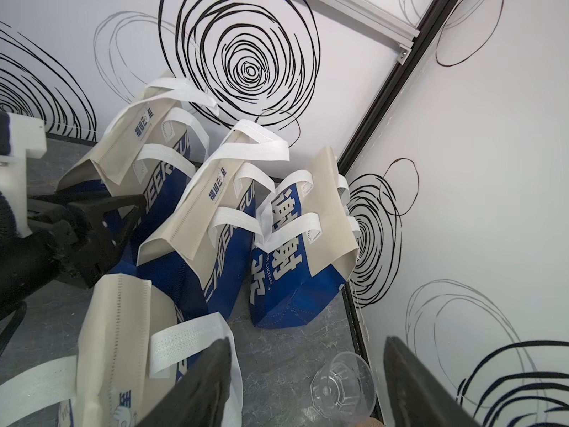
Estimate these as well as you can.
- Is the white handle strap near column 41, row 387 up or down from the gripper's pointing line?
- down
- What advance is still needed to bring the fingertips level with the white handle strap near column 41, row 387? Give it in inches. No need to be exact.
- roughly 1 inch
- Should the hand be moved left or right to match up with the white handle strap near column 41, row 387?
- left
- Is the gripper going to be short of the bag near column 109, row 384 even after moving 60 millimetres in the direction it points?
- no
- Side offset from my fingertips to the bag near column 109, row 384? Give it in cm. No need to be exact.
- left by 13 centimetres
